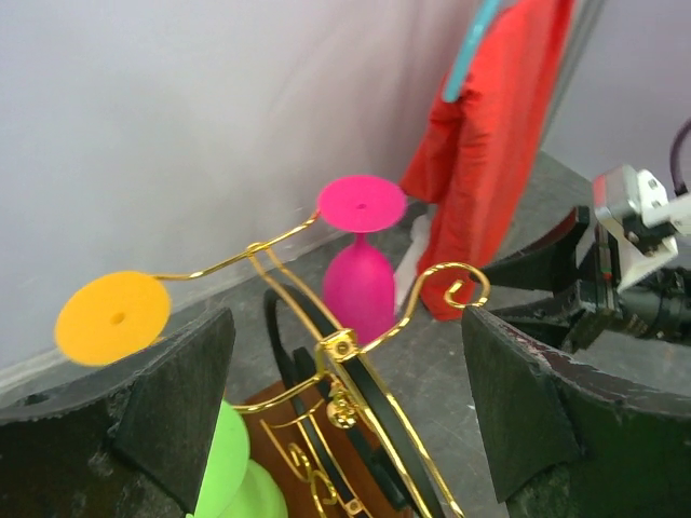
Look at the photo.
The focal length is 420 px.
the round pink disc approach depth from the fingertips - 18.8 cm
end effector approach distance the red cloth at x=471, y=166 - 23.3 cm
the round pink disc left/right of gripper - right
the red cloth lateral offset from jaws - 11.5 cm to the right
